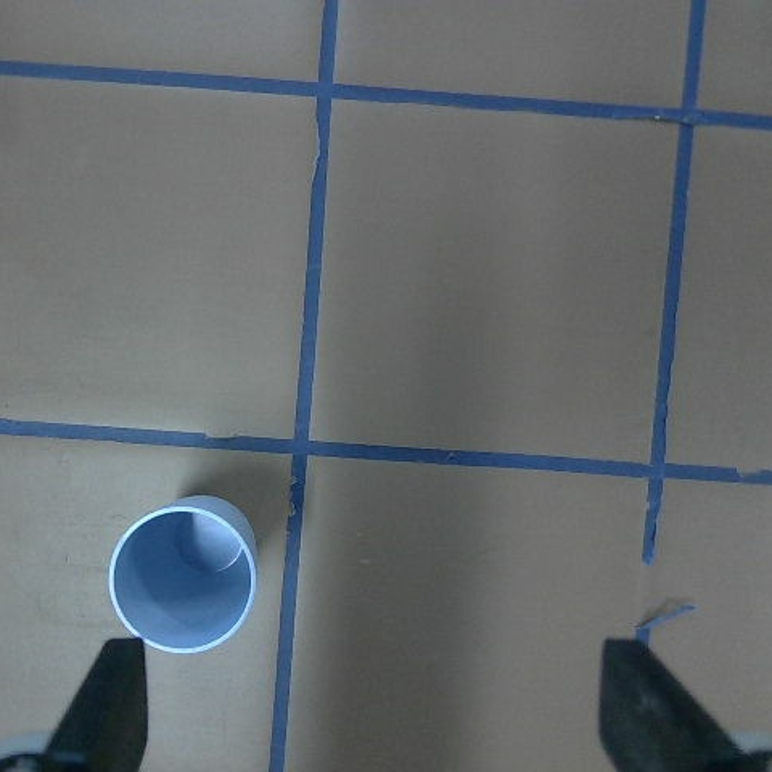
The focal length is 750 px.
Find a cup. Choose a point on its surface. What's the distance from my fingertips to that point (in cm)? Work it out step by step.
Where the fingertips would meet: at (367, 656), depth ≈ 16.0 cm
Cup: at (182, 566), depth ≈ 49.6 cm
Forward = object depth - fingertip depth = 49.6 - 16.0 = 33.6 cm
Right of the fingertips ≈ -9.7 cm
Down from the fingertips ≈ 6.1 cm
Straight-line distance = √(forward² + right² + down²) = √(33.6² + (-9.7)² + 6.1²) = 35.5 cm
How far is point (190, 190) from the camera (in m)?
0.497
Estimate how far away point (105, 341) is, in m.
0.498
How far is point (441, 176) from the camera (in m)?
0.498
